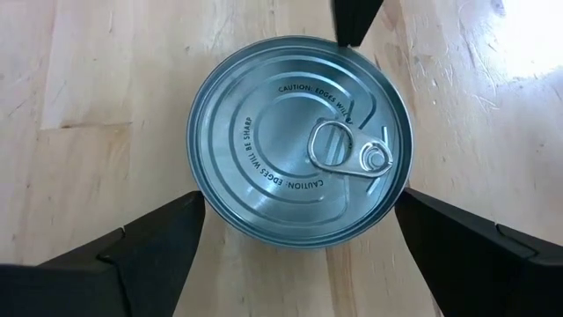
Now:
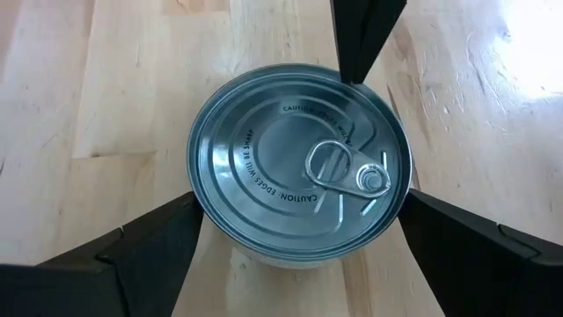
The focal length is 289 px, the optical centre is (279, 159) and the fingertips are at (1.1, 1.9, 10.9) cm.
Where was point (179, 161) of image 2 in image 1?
[158, 133]
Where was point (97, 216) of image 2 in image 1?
[68, 191]
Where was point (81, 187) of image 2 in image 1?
[50, 159]
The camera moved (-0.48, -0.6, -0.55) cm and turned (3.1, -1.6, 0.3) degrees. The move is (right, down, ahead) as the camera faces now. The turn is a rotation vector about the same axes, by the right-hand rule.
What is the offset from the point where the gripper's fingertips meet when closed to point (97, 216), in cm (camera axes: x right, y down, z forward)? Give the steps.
Same point in image 1: (68, 191)
Lens distortion: small
Corrected for the turn = (68, 191) rotated by (-3.1, 1.6, -0.3) degrees = (79, 207)
Parallax in x = 79 - 97 = -18 px
Pixels from centre = 79 - 279 = -200 px
Depth = (focal length * move right - pixels from centre * move ahead) / parallax = (289 * (-0.48) - (-200) * (-0.55)) / (-18) = (-138.72 - 110) / (-18) = -248.72 / (-18) = 13.8 cm
Right of the camera = (x - centre x) * depth / focal length = (97 - 279) * 13.8 / 289 = -8.7 cm
Down from the camera = (y - centre y) * depth / focal length = (216 - 159) * 13.8 / 289 = 2.7 cm
Offset = (right, down, depth) - fingertips = (-8.7, 2.7, 13.8) - (1.1, 1.9, 10.9) = (-9.8, 0.8, 2.9) cm
Between the fingers? no
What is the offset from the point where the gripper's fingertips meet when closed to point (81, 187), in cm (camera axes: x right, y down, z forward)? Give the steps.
Same point in image 1: (50, 159)
Lens distortion: small
Corrected for the turn = (50, 159) rotated by (-3.1, 1.6, -0.3) degrees = (63, 176)
Parallax in x = 63 - 81 = -18 px
Pixels from centre = 63 - 279 = -216 px
Depth = (focal length * move right - pixels from centre * move ahead) / parallax = (289 * (-0.48) - (-216) * (-0.55)) / (-18) = (-138.72 - 118.8) / (-18) = -257.52 / (-18) = 14.3 cm
Right of the camera = (x - centre x) * depth / focal length = (81 - 279) * 14.3 / 289 = -9.8 cm
Down from the camera = (y - centre y) * depth / focal length = (187 - 159) * 14.3 / 289 = 1.4 cm
Offset = (right, down, depth) - fingertips = (-9.8, 1.4, 14.3) - (1.1, 1.9, 10.9) = (-10.9, -0.5, 3.4) cm
Between the fingers? no
